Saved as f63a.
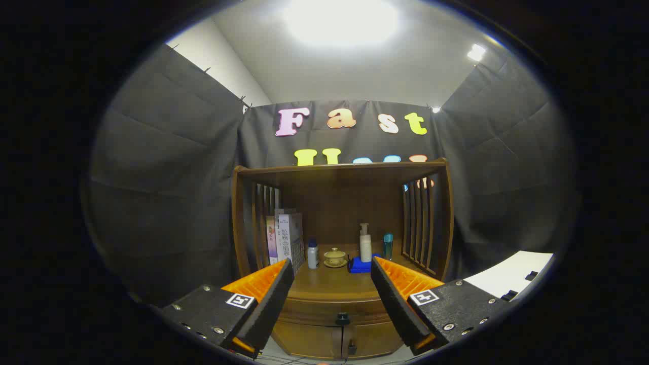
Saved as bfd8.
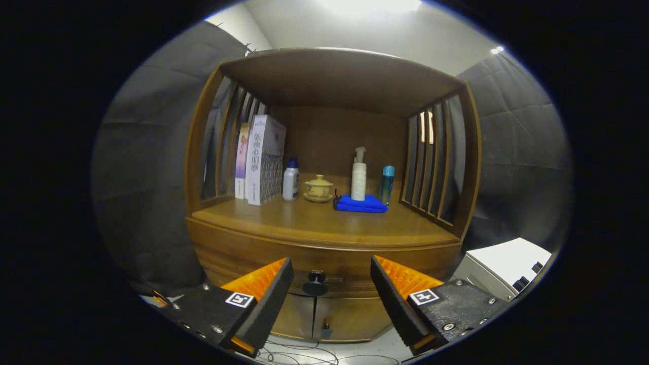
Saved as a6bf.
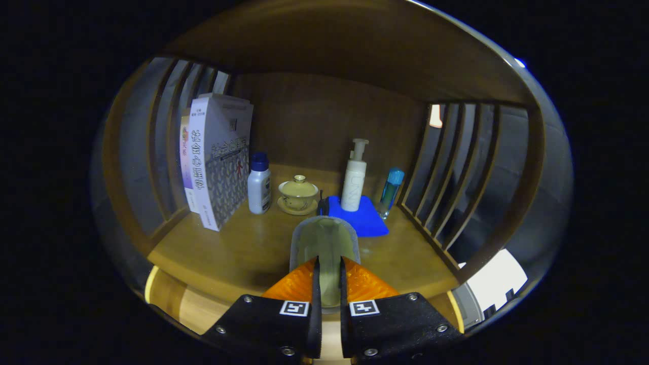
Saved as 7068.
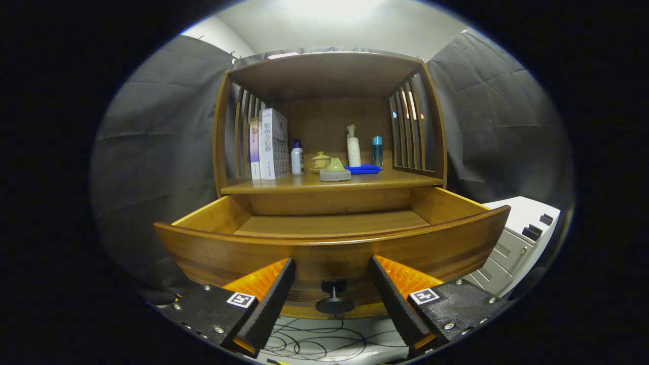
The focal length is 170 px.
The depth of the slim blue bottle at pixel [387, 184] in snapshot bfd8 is 47.1 centimetres.
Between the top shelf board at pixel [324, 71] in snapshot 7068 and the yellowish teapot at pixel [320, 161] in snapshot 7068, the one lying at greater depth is the yellowish teapot.
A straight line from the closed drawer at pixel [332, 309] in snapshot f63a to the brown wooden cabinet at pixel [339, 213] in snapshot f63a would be 44.7 centimetres long.
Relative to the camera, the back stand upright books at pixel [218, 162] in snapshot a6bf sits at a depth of 21.7 centimetres.
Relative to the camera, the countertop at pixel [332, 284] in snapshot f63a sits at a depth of 42.3 centimetres.
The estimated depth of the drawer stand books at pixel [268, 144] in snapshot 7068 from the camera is 44.9 centimetres.
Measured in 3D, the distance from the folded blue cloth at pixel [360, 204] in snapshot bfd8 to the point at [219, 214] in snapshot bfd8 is 33.3 centimetres.
